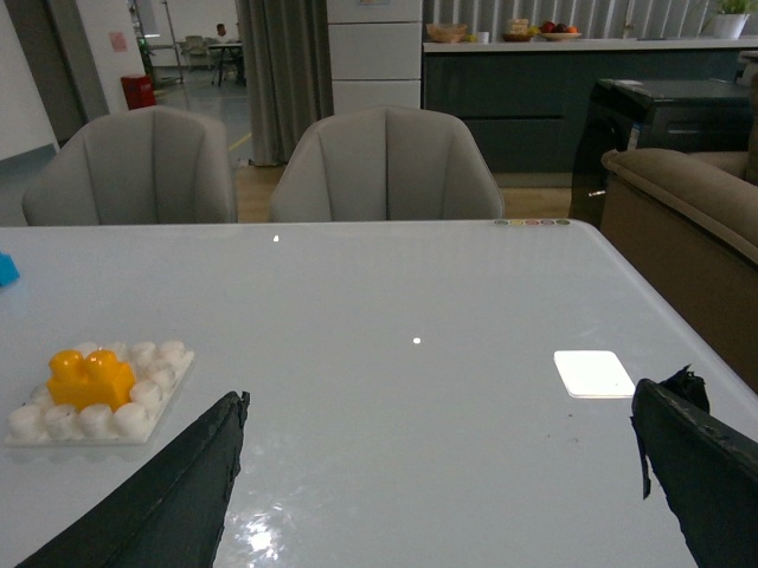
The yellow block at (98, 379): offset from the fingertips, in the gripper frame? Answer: left: 0.265 metres, down: 0.215 metres and forward: 0.252 metres
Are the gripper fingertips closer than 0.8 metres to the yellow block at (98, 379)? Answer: yes
